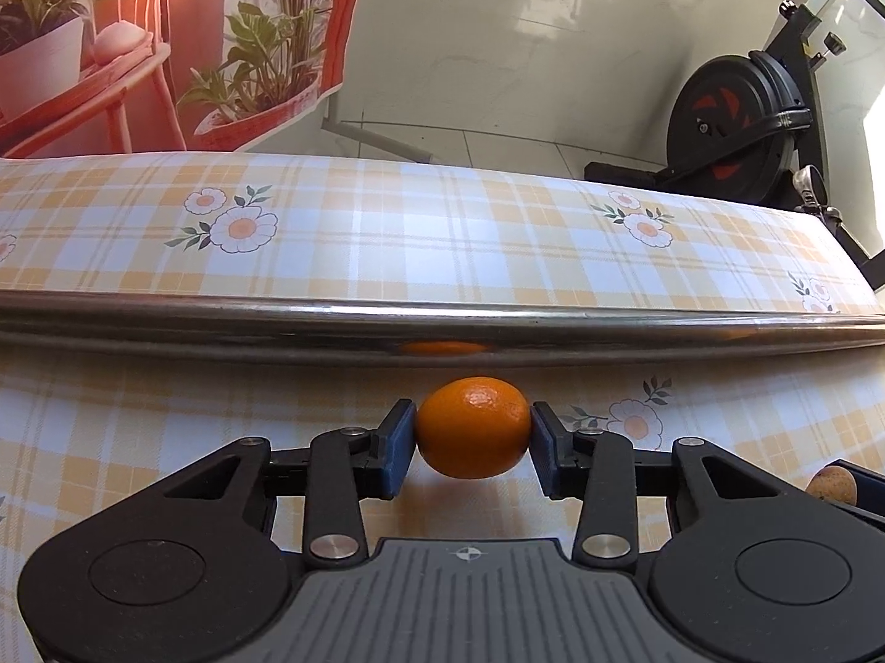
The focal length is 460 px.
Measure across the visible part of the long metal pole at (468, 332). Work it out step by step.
Actual size ~ 2.5 cm
Edge pixels: (467, 364), (469, 305)
Apparent size = sqrt((469 - 467)**2 + (364 - 305)**2) = 59 px
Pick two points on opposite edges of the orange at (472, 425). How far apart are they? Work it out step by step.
Actual size ~ 3.3 cm
Edge pixels: (472, 377), (472, 478)
Apparent size = 478 - 377 = 101 px
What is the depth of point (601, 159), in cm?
138.3
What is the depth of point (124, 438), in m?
0.142
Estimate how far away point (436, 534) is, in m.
0.154
